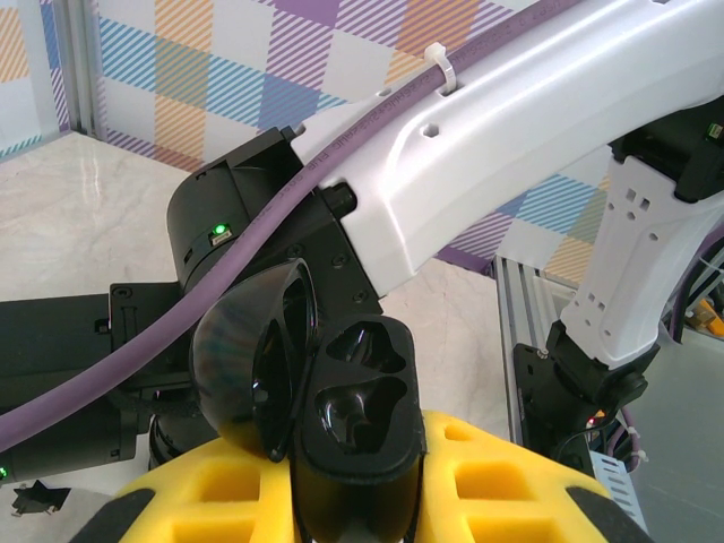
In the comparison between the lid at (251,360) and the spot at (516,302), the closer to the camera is the lid at (251,360).
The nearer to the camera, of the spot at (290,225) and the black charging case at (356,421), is the black charging case at (356,421).
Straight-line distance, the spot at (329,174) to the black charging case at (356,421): 8.8 centimetres.
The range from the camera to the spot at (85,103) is 71.9 centimetres.
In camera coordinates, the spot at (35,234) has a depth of 50.4 centimetres.
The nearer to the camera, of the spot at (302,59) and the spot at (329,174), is the spot at (329,174).
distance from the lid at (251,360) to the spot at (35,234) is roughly 56.8 centimetres
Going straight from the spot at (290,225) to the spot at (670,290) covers 31.6 centimetres.
